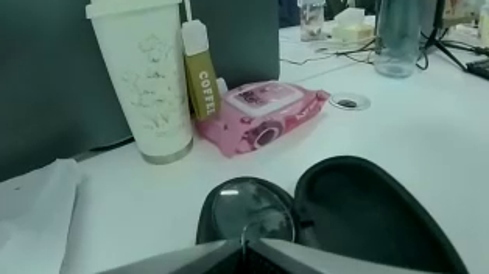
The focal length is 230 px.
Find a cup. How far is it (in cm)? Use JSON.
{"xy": [131, 11], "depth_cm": 16.9}
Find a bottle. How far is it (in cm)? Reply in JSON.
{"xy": [312, 0], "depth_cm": 67.9}
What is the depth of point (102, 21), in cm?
17.0
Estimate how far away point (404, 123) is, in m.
0.281
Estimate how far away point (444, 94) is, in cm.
33.8
